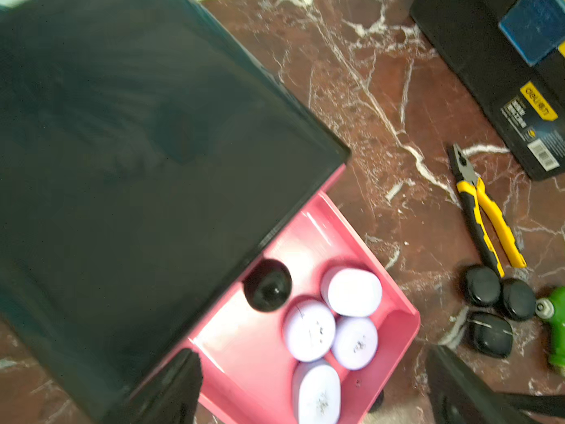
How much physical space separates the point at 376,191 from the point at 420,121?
13.2 centimetres

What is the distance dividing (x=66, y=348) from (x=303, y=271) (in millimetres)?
177

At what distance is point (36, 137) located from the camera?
0.501 ft

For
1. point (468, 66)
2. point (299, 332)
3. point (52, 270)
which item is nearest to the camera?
point (52, 270)

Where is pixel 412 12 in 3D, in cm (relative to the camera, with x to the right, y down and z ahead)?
(21.5, -30.8, 42.0)

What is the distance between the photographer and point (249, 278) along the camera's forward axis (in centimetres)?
16.7

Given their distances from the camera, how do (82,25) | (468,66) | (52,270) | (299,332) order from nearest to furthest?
1. (52,270)
2. (82,25)
3. (299,332)
4. (468,66)

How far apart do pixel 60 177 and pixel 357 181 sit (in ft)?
0.974

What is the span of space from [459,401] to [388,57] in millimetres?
449

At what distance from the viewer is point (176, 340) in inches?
5.38

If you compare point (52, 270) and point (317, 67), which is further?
point (317, 67)

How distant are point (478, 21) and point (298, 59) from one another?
0.811 feet

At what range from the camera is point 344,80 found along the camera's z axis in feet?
1.284

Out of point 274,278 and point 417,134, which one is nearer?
point 274,278

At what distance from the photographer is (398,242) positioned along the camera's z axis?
342mm

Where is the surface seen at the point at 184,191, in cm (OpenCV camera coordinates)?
(-5.0, -1.0, 15.1)

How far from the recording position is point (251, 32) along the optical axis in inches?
15.71

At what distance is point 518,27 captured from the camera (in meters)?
0.288

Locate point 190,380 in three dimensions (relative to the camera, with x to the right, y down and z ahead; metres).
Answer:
(-0.030, 0.053, 0.099)

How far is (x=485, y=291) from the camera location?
314 millimetres

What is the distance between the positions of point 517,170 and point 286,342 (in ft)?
1.345

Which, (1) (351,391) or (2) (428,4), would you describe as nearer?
(1) (351,391)

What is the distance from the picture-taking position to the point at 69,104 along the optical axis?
158mm
